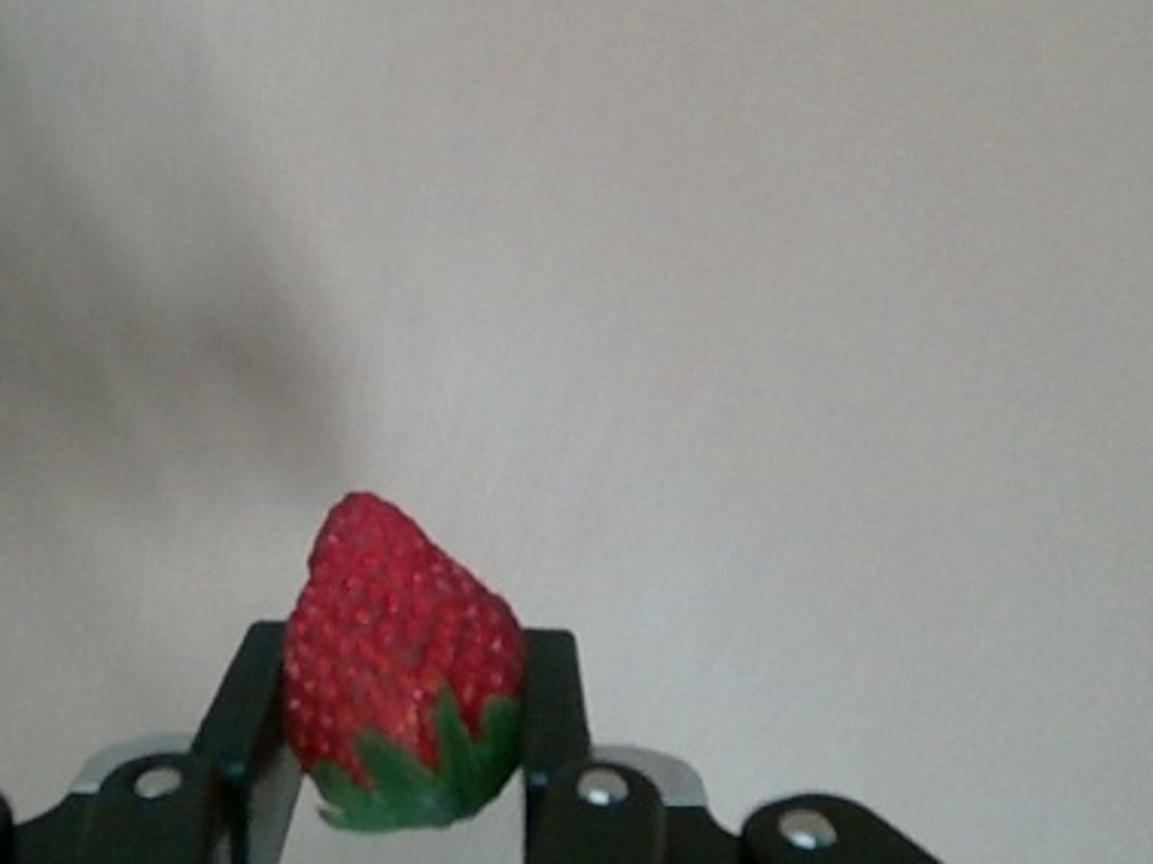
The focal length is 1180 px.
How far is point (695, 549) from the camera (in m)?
0.241
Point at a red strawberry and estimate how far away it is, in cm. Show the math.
Location: (403, 649)
Edge pixels: (404, 515), (404, 825)
Size in pixels = 825 - 515 = 310 px
True size ≈ 3.7 cm
Distance = focal length × true size / size in pixels = 1180 × 3.7 / 310 = 14.1 cm
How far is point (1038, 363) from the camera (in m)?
0.256
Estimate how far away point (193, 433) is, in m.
0.215
